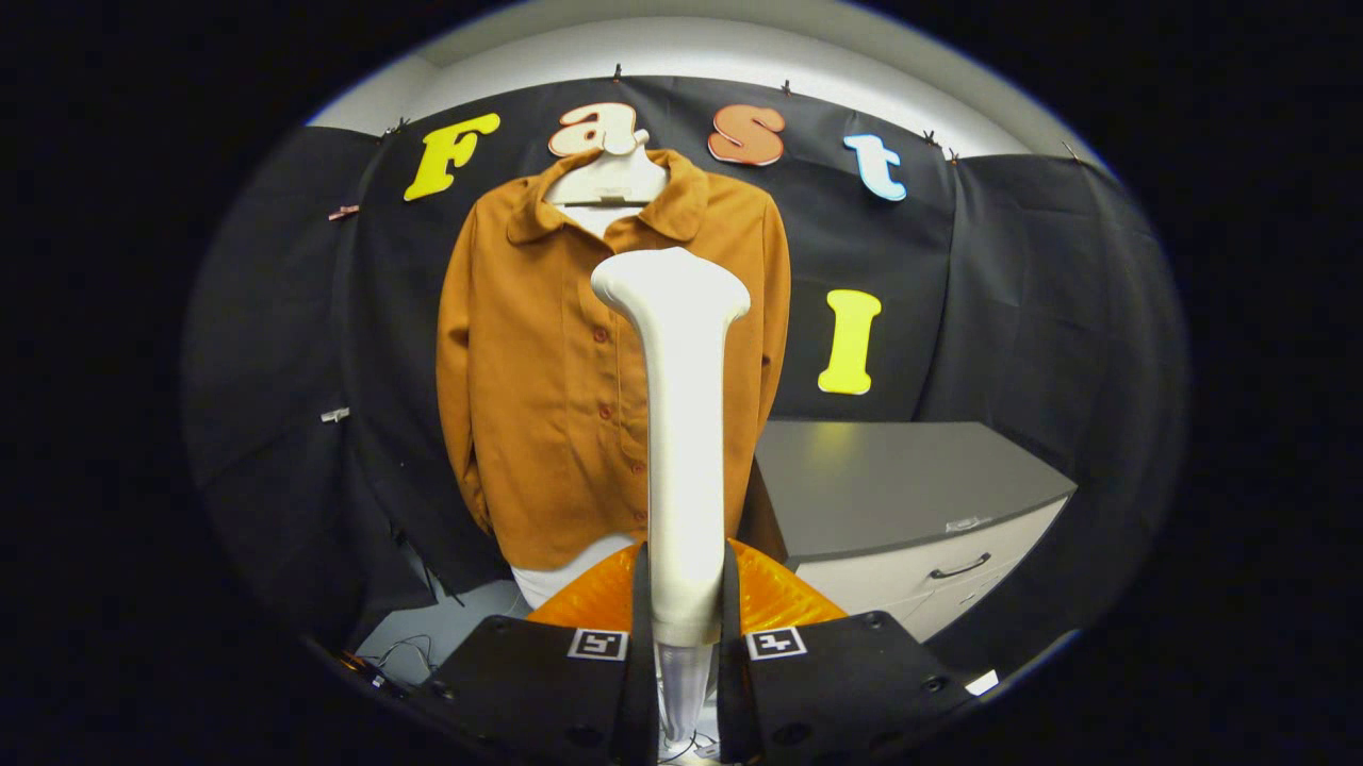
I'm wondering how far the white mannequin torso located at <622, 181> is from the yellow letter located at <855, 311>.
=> 71.1 cm
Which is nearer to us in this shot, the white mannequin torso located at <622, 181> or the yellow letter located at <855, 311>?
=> the white mannequin torso
